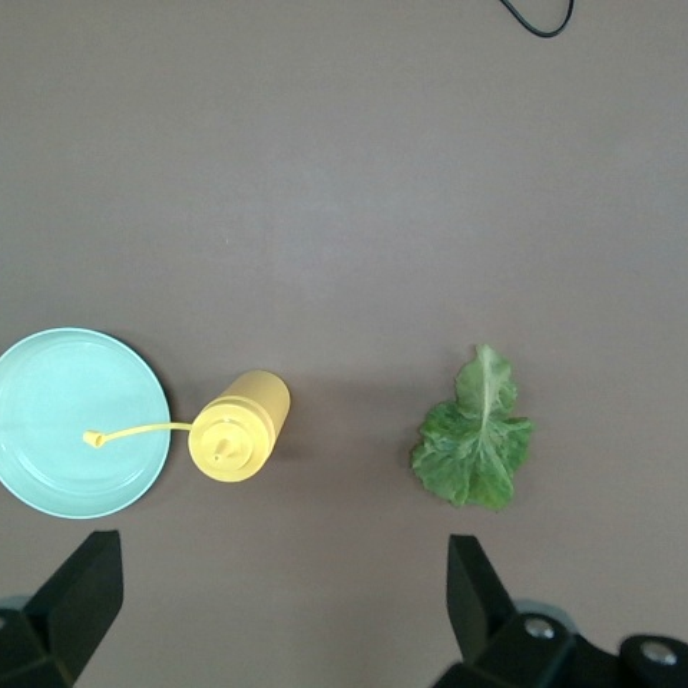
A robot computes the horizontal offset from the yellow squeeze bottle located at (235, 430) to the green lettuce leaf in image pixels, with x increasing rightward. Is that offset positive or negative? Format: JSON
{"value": "positive"}

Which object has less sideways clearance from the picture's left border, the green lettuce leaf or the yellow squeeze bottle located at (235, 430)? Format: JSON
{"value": "the yellow squeeze bottle"}

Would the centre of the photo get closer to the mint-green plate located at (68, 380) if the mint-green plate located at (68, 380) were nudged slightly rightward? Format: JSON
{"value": "yes"}

